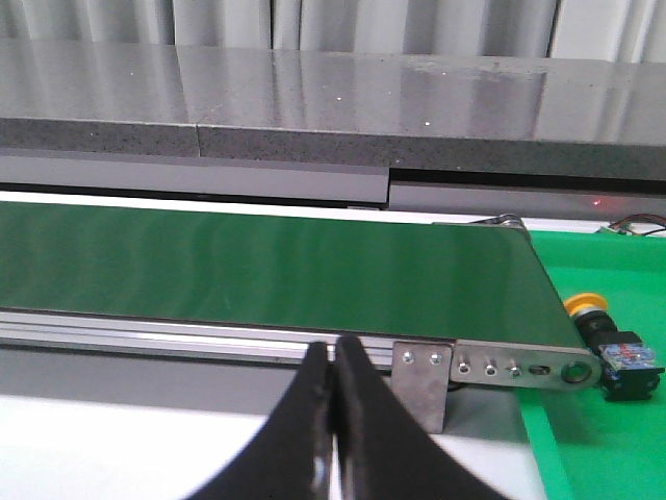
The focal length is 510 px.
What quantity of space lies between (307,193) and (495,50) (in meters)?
0.744

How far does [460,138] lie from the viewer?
0.557 metres

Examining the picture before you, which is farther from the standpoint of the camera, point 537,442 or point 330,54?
point 330,54

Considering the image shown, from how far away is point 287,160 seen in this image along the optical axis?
0.590 meters

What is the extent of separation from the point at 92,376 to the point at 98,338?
0.065m

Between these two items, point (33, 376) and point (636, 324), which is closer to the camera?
point (33, 376)

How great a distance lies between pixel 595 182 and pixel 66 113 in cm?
62.5

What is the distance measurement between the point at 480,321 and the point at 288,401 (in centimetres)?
24.4

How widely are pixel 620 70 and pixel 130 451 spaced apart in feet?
3.393

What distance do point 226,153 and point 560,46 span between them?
2.745ft

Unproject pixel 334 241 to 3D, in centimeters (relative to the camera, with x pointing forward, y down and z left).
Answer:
(39.7, 0.3, -0.4)

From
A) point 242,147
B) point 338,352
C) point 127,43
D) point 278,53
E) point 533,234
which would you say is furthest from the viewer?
point 127,43

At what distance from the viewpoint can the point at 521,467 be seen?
302mm

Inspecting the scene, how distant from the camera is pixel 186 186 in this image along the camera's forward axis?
63.1 centimetres

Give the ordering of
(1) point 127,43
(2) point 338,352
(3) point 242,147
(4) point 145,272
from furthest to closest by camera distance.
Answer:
(1) point 127,43 > (3) point 242,147 > (4) point 145,272 > (2) point 338,352

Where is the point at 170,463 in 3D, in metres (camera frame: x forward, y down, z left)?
(0.300, 0.131, 0.093)

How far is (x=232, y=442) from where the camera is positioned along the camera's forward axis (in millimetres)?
314

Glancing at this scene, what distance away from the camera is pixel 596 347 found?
35.4 cm

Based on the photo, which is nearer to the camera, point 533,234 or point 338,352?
point 338,352

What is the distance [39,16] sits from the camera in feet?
3.885

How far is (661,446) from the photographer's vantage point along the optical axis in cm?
31.2

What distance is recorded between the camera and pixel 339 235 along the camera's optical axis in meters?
0.404

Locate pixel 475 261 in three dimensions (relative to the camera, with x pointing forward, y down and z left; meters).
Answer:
(0.372, 0.017, -0.105)
